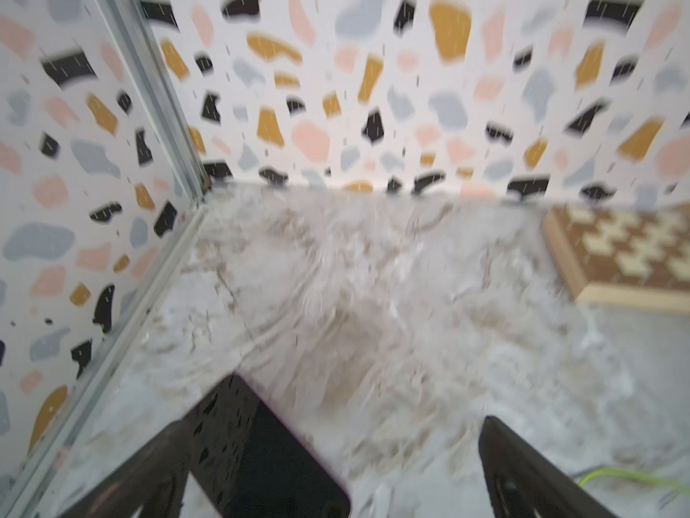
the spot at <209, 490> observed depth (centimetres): 20.8
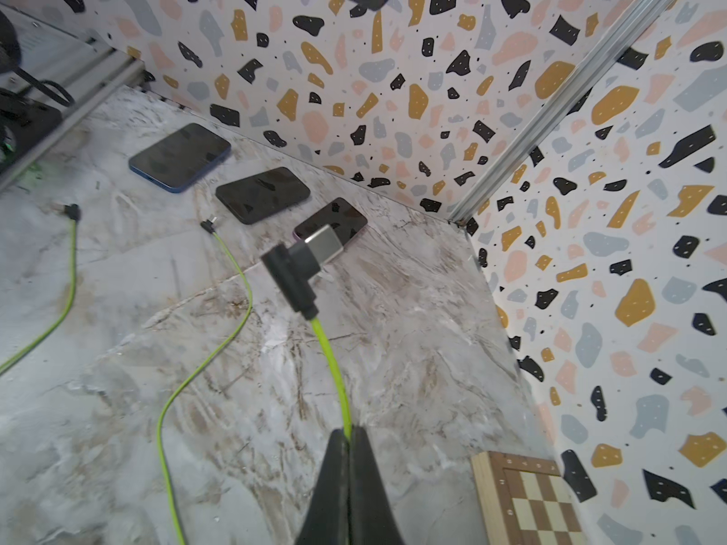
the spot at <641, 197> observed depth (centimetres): 47.2
